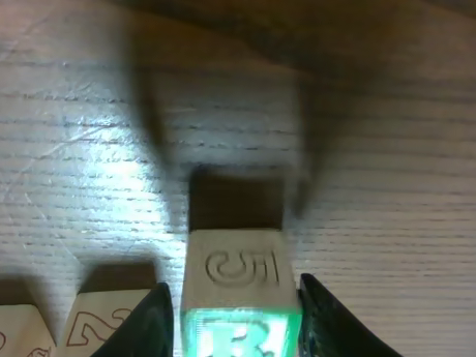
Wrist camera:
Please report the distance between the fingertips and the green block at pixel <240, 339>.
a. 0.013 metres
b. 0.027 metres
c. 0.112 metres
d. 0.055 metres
a
